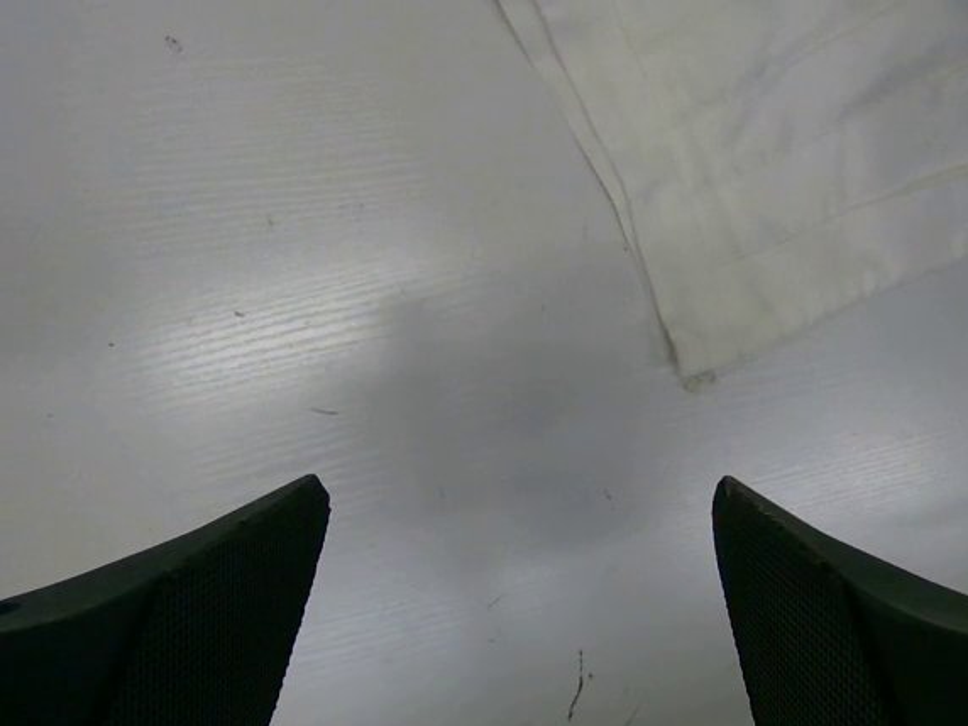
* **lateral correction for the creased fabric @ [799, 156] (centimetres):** 13.6 to the right
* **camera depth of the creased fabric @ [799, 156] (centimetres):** 33.8
